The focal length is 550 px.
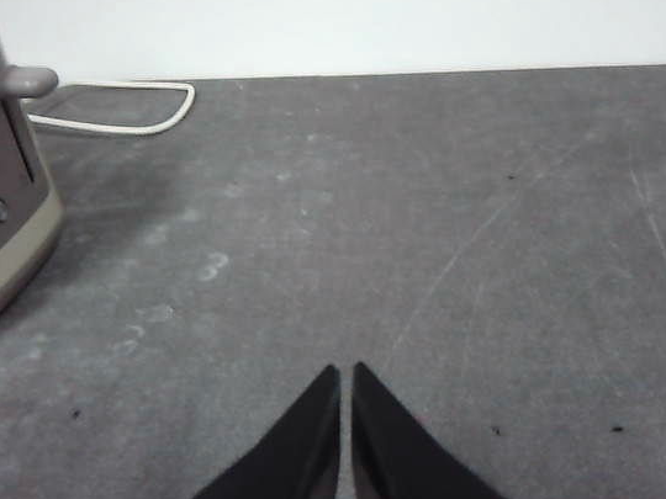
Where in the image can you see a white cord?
(123, 129)

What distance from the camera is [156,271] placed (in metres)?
0.363

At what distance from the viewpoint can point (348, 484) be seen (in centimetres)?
23.1

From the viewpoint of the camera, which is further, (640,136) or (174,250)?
(640,136)

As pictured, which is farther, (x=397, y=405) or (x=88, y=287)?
(x=88, y=287)

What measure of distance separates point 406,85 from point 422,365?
0.449 metres

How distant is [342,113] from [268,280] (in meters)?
0.290

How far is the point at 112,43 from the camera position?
684 mm

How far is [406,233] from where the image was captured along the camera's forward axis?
38.8cm

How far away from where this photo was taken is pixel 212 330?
0.313 metres

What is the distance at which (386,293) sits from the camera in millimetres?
333

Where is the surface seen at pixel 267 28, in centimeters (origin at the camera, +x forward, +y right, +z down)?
(66.7, -7.9, -26.4)

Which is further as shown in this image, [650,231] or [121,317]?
[650,231]

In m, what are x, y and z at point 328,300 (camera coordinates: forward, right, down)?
(0.332, -0.003, 0.030)

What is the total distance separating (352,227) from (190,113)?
295 millimetres

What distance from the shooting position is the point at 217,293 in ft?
1.120

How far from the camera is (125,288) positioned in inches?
13.80

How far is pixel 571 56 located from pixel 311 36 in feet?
1.036
